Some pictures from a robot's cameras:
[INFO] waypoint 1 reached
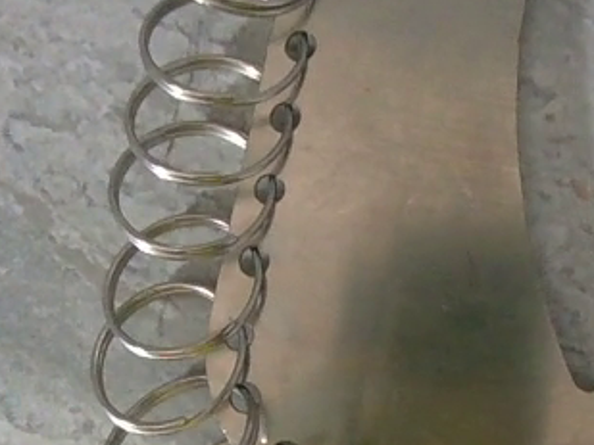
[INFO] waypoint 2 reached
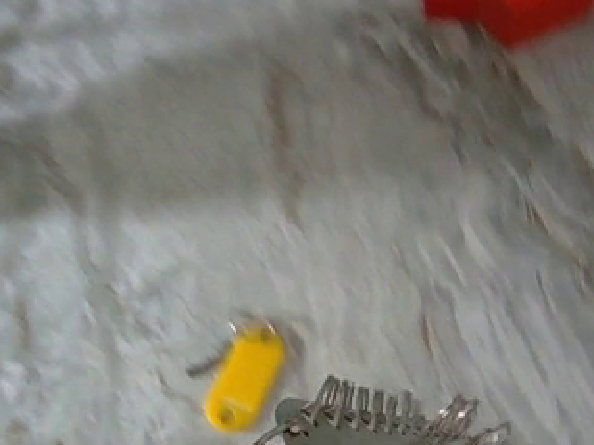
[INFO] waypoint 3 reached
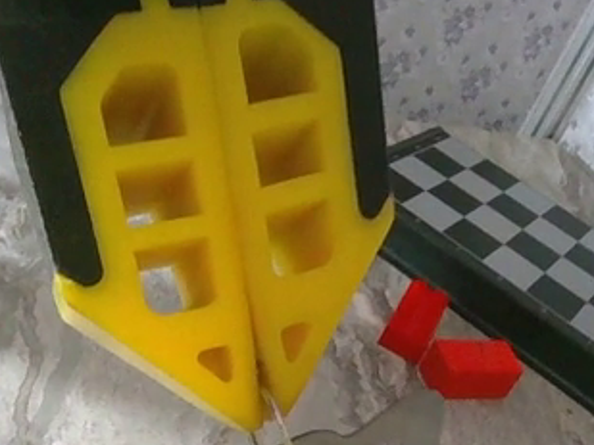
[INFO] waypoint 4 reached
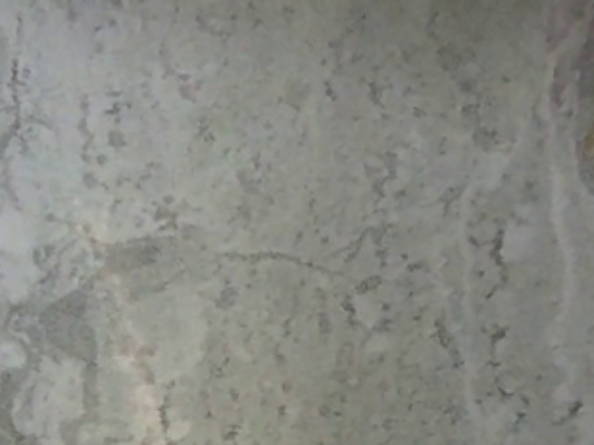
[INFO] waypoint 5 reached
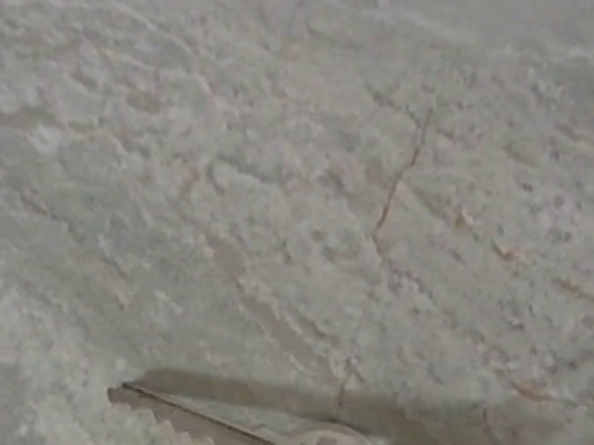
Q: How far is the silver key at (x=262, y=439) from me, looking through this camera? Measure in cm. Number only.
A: 10.7
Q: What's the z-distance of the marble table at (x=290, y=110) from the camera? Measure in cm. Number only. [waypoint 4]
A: 10.2
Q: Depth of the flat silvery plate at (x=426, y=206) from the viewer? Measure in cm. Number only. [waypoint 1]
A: 10.1
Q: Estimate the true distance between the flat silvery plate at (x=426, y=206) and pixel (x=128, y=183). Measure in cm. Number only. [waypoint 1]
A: 4.4
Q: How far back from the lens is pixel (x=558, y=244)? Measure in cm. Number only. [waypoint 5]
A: 10.9
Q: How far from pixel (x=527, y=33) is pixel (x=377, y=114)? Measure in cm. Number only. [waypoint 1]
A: 2.3
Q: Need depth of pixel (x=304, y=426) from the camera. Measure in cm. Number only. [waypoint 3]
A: 44.0
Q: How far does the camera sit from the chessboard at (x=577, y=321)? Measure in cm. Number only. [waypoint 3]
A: 54.1
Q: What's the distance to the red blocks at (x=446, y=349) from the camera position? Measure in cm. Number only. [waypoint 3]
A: 48.8
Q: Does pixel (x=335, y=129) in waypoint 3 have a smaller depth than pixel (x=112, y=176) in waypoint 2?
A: yes
